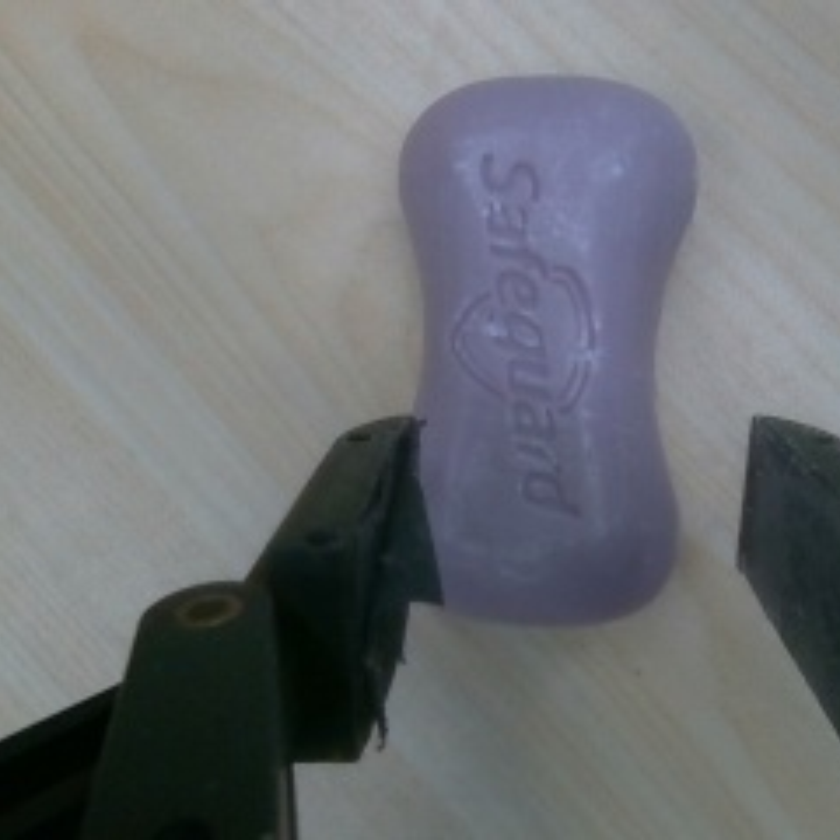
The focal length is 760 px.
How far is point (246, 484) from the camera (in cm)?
15.8
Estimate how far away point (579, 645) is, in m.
0.153
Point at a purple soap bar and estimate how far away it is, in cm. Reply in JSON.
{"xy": [547, 159], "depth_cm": 12.3}
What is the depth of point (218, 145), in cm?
15.9
